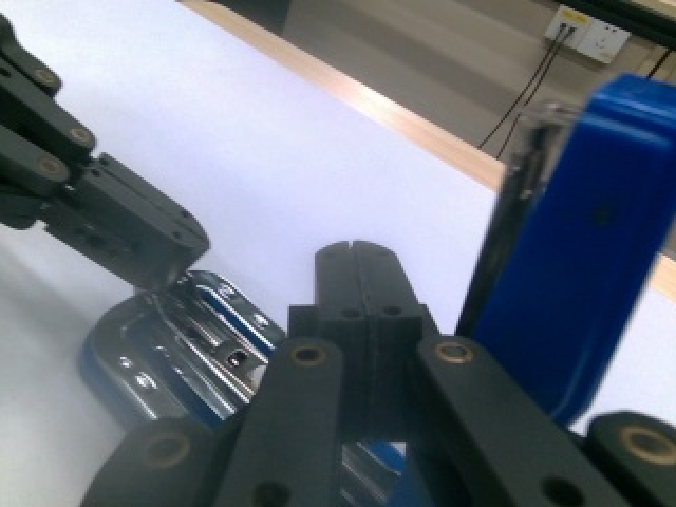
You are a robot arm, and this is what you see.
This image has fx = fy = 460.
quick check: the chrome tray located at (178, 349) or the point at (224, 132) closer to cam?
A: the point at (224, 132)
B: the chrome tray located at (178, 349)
B
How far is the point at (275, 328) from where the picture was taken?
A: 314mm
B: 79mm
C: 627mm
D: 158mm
D
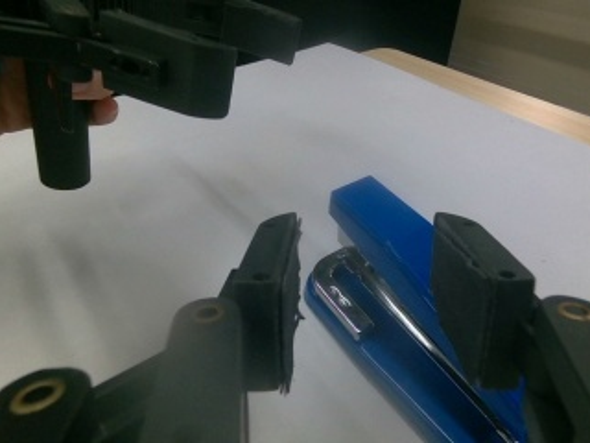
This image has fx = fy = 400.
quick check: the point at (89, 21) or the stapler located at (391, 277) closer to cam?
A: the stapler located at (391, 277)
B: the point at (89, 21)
B
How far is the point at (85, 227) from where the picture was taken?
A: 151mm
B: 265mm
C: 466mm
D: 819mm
B
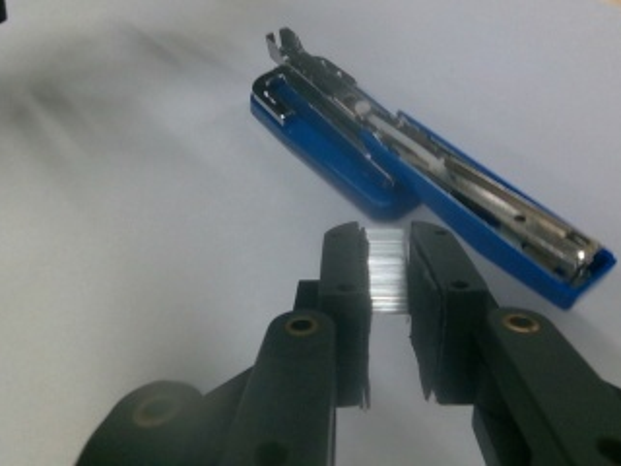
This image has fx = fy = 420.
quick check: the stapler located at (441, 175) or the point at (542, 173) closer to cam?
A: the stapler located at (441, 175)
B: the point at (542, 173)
A
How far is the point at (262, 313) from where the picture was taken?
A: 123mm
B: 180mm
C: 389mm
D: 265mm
B
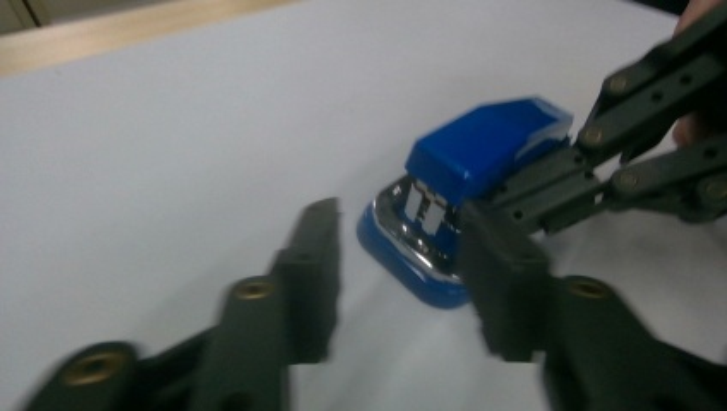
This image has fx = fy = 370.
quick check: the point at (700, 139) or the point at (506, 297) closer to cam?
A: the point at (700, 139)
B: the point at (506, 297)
B
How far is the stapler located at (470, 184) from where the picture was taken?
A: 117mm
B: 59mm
A
